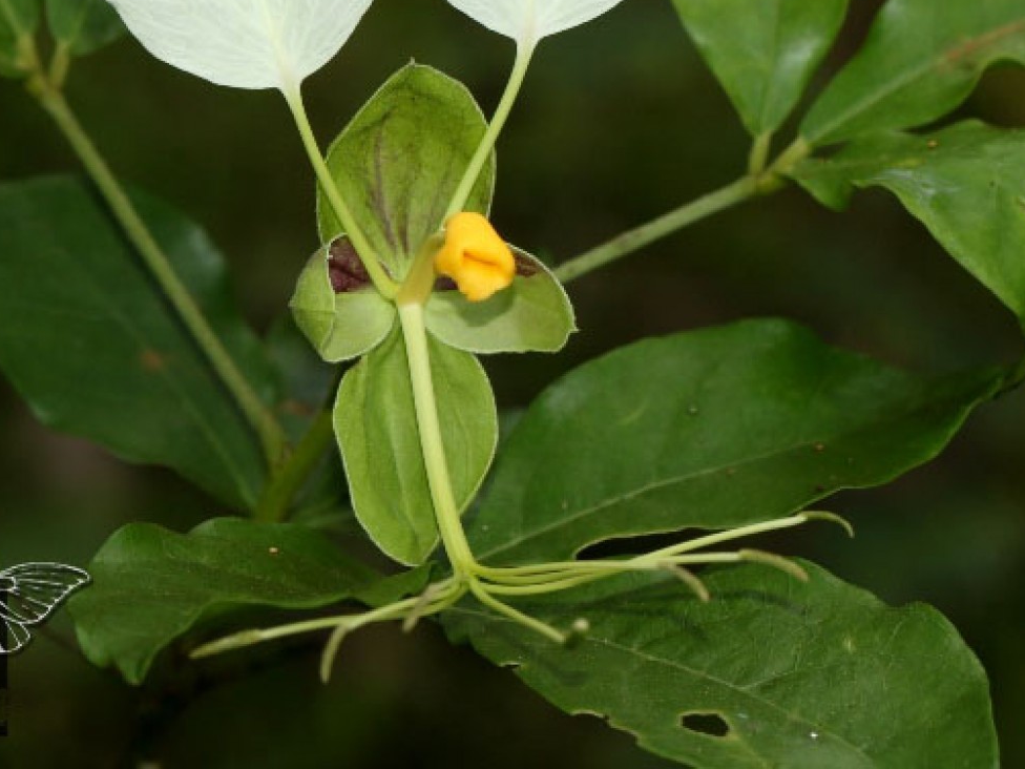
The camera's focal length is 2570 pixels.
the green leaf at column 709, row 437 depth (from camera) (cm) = 23.8
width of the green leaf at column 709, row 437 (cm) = 1.8
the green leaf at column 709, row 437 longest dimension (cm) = 4.9
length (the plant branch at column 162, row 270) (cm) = 4.4
